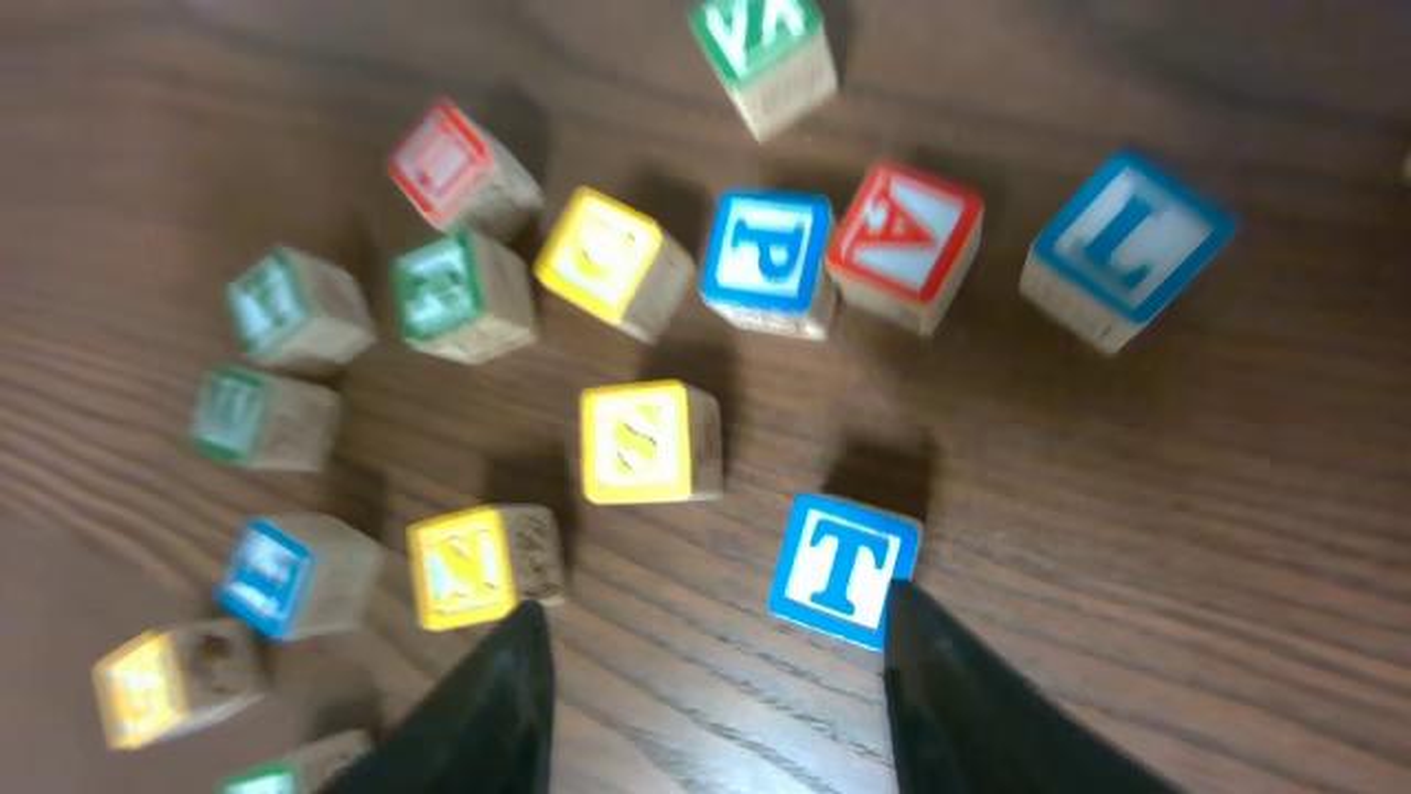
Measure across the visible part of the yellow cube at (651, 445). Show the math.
Real size ≈ 3.2 cm
Edges: (648, 381), (654, 502)
Size in pixels = √((654 − 648)² + (502 − 381)²) = 121 px
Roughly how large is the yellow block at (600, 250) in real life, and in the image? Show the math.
Real size ≈ 3.1 cm
Edges: (573, 301), (624, 206)
Size in pixels = √((624 − 573)² + (301 − 206)²) = 108 px
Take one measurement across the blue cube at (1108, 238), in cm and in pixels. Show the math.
Real size ≈ 3.0 cm
Edges: (1070, 203), (1172, 297)
Size in pixels = √((1172 − 1070)² + (297 − 203)²) = 139 px
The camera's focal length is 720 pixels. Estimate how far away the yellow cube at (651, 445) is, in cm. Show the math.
Depth = focal length × real size ÷ size in pixels = 720 × 3.2 ÷ 121 = 19.0 cm
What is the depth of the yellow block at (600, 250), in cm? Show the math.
Depth = focal length × real size ÷ size in pixels = 720 × 3.1 ÷ 108 = 20.7 cm
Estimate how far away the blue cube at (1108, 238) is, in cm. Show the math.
Depth = focal length × real size ÷ size in pixels = 720 × 3.0 ÷ 139 = 15.5 cm
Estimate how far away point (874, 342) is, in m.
0.204
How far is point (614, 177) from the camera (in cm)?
24.1
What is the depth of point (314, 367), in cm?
26.1
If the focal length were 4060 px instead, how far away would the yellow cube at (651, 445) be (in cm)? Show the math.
Depth = focal length × real size ÷ size in pixels = 4060 × 3.2 ÷ 121 = 107.4 cm
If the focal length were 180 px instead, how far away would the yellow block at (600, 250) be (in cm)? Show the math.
Depth = focal length × real size ÷ size in pixels = 180 × 3.1 ÷ 108 = 5.2 cm
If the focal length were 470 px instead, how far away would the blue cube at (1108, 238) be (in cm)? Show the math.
Depth = focal length × real size ÷ size in pixels = 470 × 3.0 ÷ 139 = 10.1 cm
